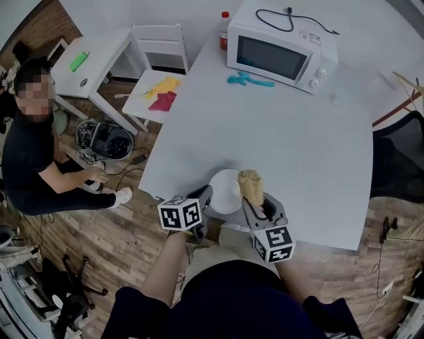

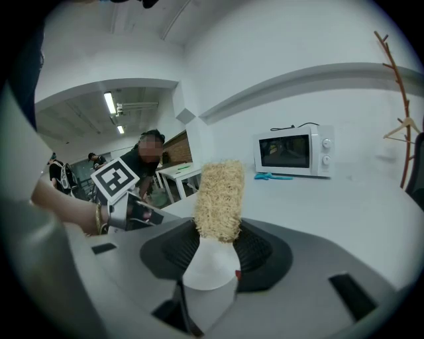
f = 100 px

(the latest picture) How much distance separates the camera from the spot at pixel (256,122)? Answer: 97.1 centimetres.
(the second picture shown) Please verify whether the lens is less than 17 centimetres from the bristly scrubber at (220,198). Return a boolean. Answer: True
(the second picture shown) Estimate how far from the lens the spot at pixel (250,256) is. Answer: 6.1 centimetres.
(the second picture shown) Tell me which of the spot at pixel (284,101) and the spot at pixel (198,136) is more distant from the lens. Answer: The spot at pixel (198,136).
